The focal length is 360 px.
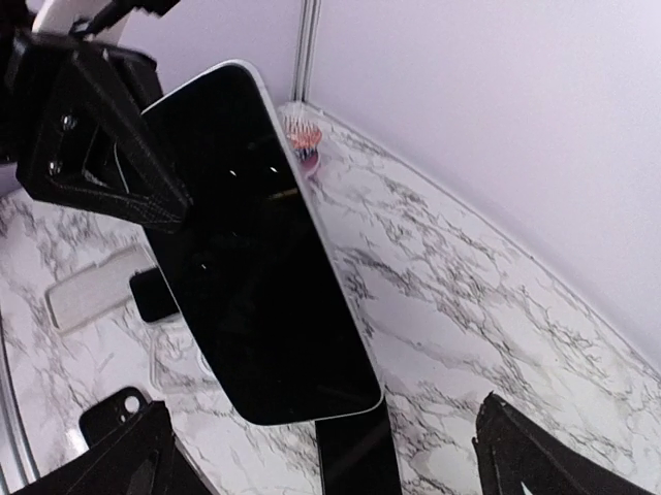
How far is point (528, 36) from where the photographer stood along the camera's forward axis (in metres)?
0.41

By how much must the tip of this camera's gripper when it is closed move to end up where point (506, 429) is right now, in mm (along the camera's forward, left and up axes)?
(-18, -47, 4)

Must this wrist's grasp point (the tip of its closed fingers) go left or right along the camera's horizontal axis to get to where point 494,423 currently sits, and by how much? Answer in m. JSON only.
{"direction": "right", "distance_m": 0.047}

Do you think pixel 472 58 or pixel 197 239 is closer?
pixel 197 239

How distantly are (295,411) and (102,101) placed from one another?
0.14m

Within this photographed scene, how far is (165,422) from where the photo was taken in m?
0.09

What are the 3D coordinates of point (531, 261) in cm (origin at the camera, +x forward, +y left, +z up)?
(51.8, -34.4, -2.7)

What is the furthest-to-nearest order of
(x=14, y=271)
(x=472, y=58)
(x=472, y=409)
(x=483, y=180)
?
(x=483, y=180)
(x=472, y=58)
(x=14, y=271)
(x=472, y=409)

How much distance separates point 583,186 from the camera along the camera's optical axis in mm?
435

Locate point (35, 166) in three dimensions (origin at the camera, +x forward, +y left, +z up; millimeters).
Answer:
(112, 119, 33)

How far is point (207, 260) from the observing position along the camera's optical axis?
0.13 metres

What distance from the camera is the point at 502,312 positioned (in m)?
0.43

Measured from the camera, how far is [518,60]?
43.8cm

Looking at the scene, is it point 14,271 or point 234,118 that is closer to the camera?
point 234,118

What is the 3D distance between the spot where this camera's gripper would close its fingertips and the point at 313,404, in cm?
4.7

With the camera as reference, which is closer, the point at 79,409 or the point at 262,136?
the point at 262,136

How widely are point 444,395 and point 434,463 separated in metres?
0.08

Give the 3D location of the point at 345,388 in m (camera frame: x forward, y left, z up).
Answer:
(0.133, -0.009, -0.057)

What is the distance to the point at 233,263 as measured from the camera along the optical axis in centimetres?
12.5

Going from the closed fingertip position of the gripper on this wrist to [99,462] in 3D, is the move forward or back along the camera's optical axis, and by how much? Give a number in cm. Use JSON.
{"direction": "back", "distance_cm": 3.6}

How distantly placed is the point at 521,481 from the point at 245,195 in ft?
0.40

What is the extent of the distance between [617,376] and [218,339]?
1.803ft

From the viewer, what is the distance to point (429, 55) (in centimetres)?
55.6

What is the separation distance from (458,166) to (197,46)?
0.56 m

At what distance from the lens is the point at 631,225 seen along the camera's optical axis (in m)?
0.39

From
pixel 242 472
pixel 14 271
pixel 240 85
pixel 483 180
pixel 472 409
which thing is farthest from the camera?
pixel 483 180

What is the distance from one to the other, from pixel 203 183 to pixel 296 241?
38 mm
